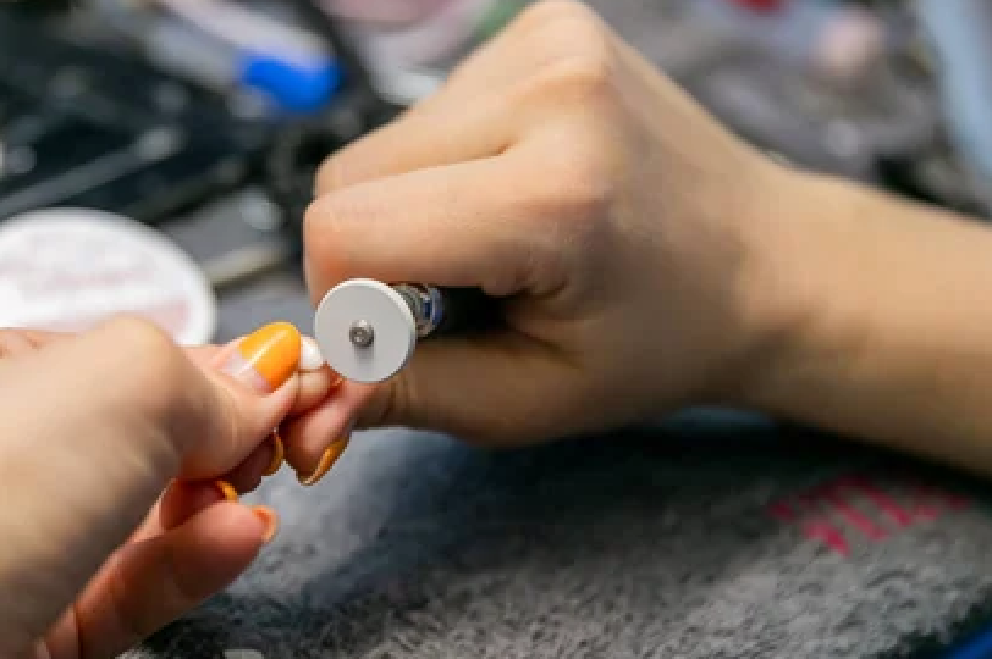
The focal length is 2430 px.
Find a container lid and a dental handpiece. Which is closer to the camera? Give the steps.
Container lid: pixel (84, 277), depth ≈ 60.5 cm
Dental handpiece: pixel (387, 323), depth ≈ 48.6 cm
Compare the depths: 48.6 < 60.5
Closer: dental handpiece
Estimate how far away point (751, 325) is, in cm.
55.5
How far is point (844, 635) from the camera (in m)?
0.537
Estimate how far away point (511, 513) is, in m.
0.562
